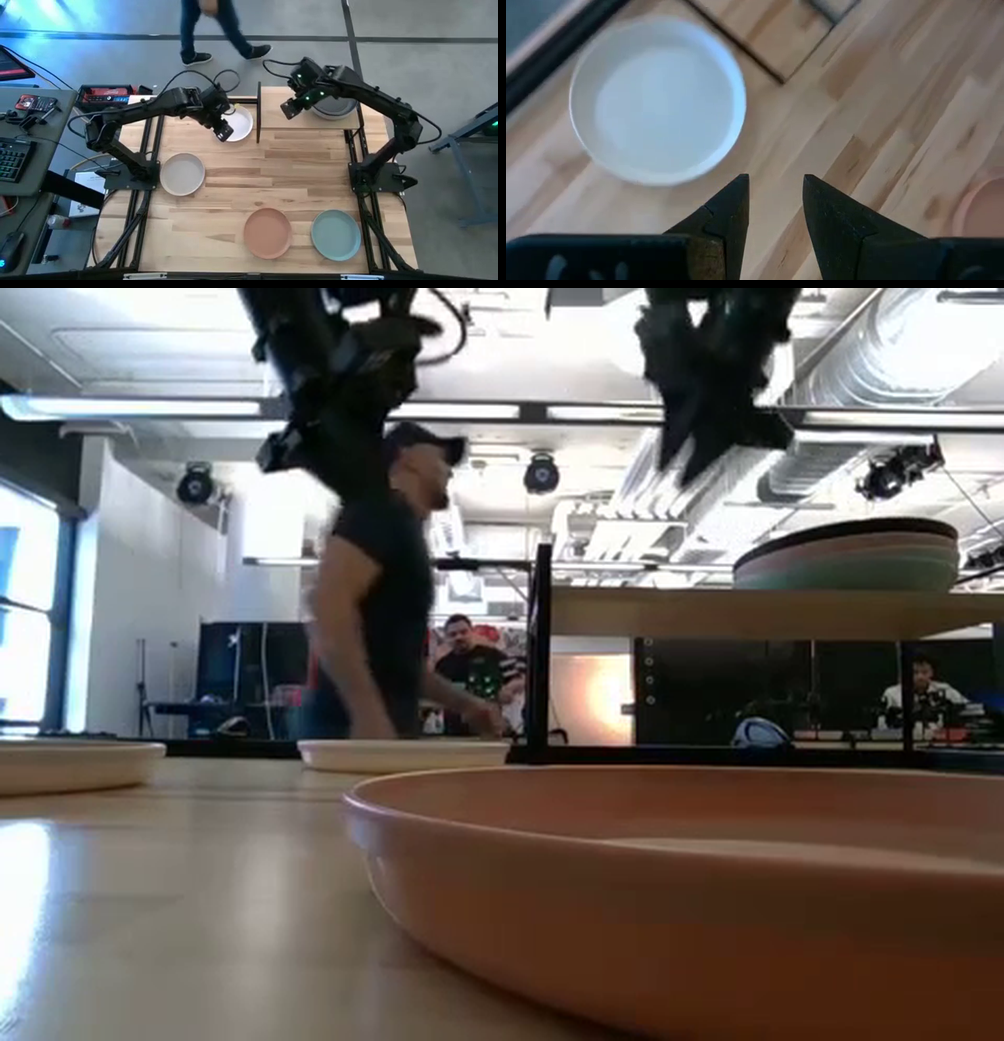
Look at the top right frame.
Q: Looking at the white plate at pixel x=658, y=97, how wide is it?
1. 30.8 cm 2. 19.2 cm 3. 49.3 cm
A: 2
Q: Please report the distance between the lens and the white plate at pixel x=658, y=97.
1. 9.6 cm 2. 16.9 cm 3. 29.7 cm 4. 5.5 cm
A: 3
